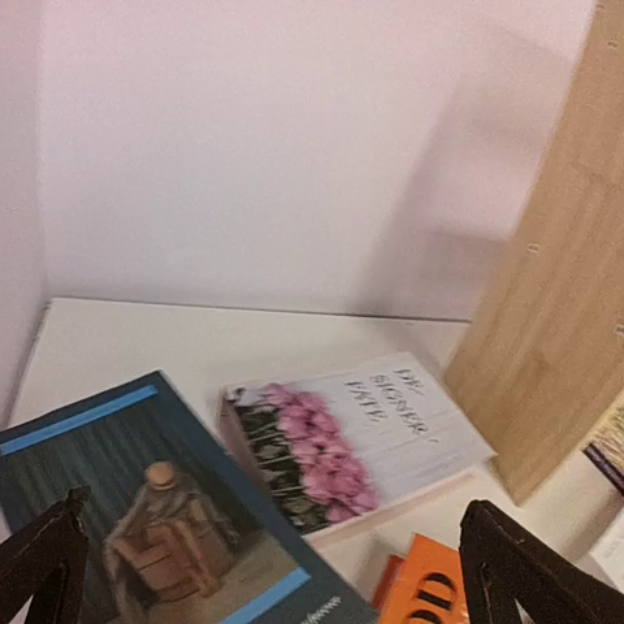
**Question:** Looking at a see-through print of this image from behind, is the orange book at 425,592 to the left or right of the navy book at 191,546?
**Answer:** left

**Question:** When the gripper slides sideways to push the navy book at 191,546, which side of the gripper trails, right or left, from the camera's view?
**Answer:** right

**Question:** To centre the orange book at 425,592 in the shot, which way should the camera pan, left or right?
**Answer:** right

